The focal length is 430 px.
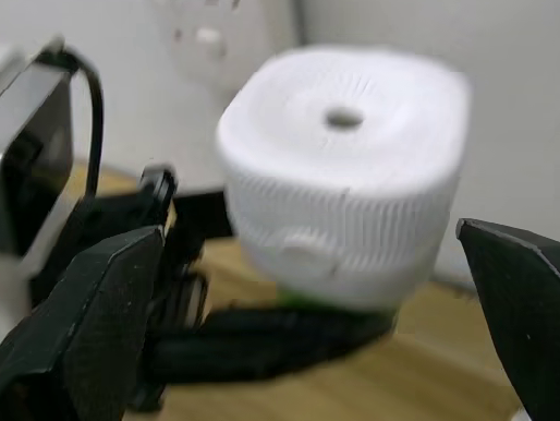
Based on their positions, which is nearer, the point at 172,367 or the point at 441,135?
the point at 441,135

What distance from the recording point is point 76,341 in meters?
0.062

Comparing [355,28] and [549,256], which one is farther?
[355,28]

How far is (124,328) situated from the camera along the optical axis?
0.076 meters

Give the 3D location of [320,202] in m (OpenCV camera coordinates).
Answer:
(0.008, -0.002, 0.087)

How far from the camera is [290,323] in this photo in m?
0.113

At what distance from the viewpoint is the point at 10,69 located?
10.9cm

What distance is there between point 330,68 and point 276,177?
1.70 inches

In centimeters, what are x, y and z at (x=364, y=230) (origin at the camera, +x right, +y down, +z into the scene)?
(1.8, 0.4, 9.0)

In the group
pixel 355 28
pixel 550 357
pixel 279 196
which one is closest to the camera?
pixel 550 357

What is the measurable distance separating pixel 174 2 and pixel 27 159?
197 mm

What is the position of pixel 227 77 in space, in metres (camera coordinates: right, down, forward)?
(-0.036, -0.090, 0.286)

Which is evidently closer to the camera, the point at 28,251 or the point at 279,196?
the point at 279,196

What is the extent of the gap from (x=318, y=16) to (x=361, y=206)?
0.176 metres

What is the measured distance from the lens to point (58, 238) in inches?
5.49

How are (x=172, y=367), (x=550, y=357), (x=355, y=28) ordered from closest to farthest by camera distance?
(x=550, y=357) → (x=172, y=367) → (x=355, y=28)

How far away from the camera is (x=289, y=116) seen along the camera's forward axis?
10.3 cm

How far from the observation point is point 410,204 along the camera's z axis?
8.6 cm

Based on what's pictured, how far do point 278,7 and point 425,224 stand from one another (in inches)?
6.12

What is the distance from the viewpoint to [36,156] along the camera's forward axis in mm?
112

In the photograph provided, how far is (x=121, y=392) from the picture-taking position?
0.074 meters

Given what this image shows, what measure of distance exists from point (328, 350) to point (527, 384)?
47 mm

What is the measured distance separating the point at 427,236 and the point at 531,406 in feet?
0.119
